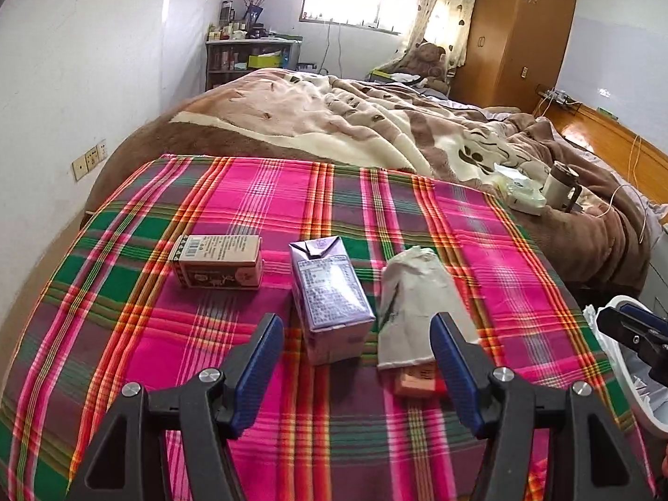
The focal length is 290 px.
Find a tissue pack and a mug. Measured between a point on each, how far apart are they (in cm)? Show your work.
Tissue pack: pixel (332, 304), depth ≈ 15.8 cm
Mug: pixel (563, 180), depth ≈ 63.5 cm
Offset in the image plane ≈ 61.5 cm
Depth offset = 63.5 - 15.8 = 47.7 cm
Distance = sqrt(offset in the image plane^2 + depth offset^2) = sqrt(61.5^2 + 47.7^2) = 77.8 cm
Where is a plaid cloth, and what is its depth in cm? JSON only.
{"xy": [334, 446], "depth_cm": 13.8}
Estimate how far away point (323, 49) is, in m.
2.110
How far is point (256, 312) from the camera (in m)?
0.200
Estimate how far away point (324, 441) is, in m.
0.139
